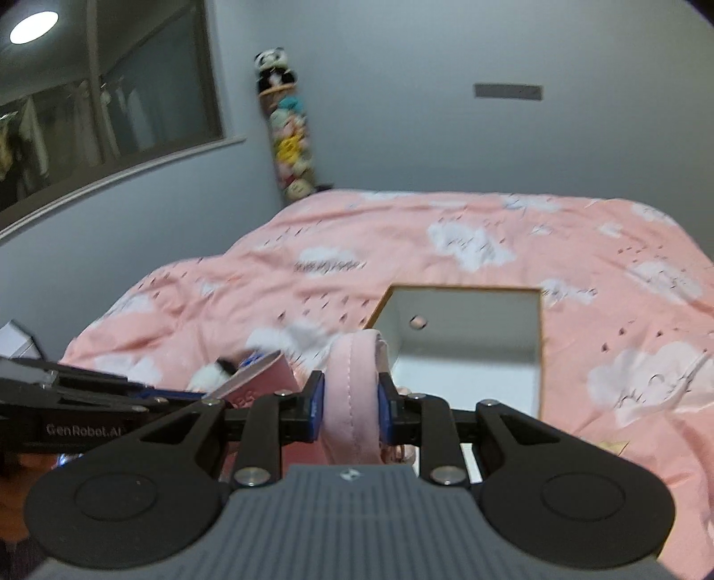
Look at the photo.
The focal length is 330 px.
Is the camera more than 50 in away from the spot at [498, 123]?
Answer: Yes.
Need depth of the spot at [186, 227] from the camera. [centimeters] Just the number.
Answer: 170.1
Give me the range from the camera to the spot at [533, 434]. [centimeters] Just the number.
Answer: 7.0
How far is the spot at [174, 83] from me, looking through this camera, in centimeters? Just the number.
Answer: 158.9
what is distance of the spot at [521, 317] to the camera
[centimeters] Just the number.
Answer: 41.8
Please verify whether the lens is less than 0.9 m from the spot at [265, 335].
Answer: Yes.
